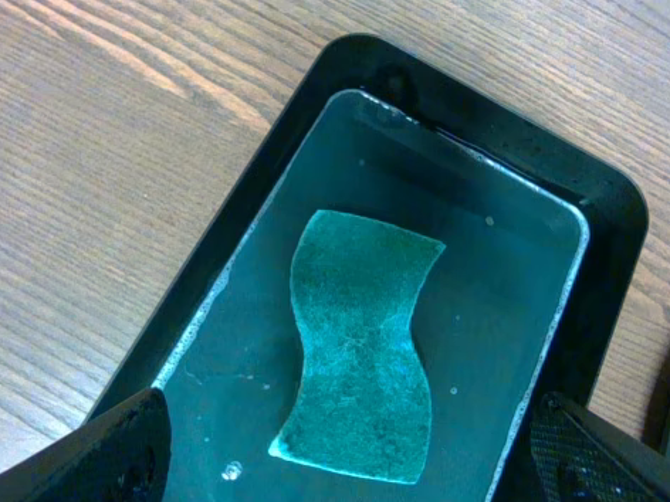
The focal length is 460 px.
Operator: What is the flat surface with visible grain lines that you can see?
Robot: a wooden tabletop
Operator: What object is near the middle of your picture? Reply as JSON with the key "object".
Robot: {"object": "teal wavy-sided sponge or cloth"}
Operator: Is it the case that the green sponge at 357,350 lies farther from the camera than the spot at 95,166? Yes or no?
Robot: no
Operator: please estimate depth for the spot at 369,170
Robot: 25.4 cm
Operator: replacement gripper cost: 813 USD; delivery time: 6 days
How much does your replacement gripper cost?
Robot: 813 USD
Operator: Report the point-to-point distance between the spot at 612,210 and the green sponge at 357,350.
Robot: 15.9 cm
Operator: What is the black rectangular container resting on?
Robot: The black container is resting on a wooden surface.
